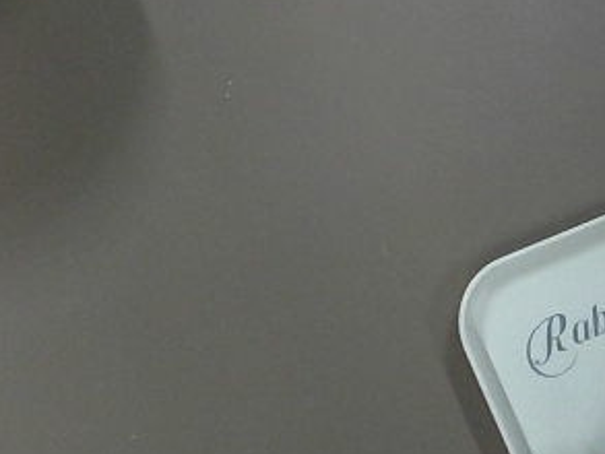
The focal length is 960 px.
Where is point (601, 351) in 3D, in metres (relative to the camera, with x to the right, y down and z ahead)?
(0.148, 0.062, 0.473)

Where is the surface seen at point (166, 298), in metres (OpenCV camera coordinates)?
(-0.067, 0.035, 0.480)

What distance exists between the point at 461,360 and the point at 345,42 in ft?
0.586

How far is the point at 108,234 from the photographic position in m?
0.487

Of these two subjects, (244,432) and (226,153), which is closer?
(244,432)

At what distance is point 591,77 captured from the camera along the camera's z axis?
510 millimetres

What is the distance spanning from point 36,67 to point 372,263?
8.05 inches

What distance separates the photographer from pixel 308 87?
507mm

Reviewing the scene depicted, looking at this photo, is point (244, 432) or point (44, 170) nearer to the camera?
point (244, 432)

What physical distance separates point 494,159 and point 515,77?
0.049 meters

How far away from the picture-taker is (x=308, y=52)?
51.1 cm

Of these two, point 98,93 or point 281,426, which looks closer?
point 281,426

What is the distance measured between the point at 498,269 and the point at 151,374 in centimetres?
17.7

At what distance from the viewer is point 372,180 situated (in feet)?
1.623

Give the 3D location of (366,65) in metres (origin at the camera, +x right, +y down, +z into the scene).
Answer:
(0.034, -0.087, 0.510)

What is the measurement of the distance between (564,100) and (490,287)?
11.3cm

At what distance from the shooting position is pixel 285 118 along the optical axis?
502 mm

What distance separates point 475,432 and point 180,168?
0.197 m

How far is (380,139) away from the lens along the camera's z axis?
50.0 cm

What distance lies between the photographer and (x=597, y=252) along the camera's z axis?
0.485 m

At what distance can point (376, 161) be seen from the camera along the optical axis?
49.7 centimetres
